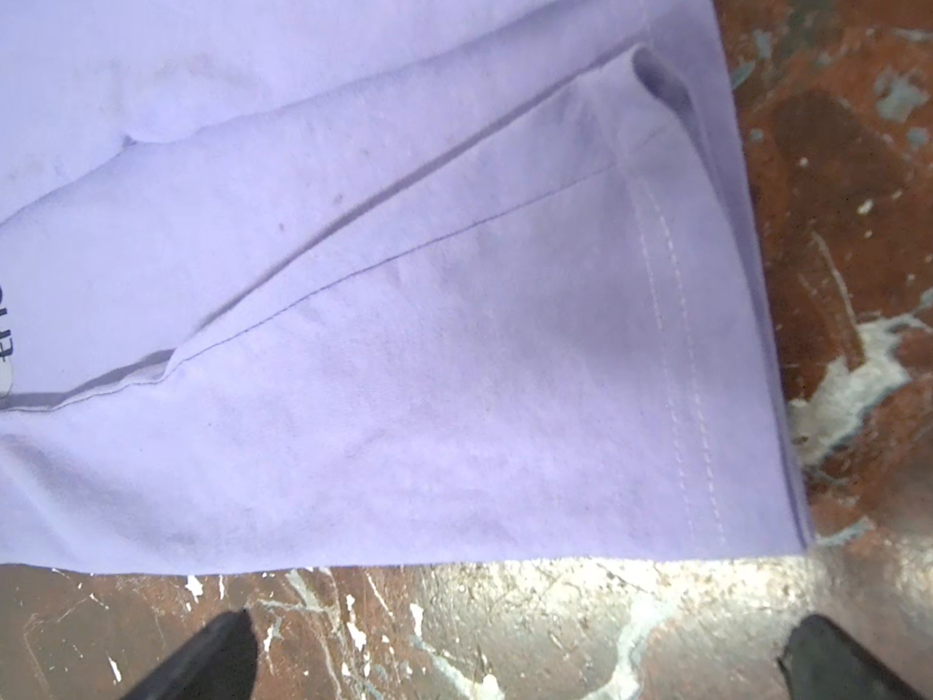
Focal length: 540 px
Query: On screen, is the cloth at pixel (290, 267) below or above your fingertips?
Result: above
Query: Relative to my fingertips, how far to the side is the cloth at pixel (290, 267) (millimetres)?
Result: left 66 mm
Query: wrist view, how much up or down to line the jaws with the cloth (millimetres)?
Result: up 29 mm
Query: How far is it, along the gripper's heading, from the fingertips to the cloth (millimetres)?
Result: around 95 mm
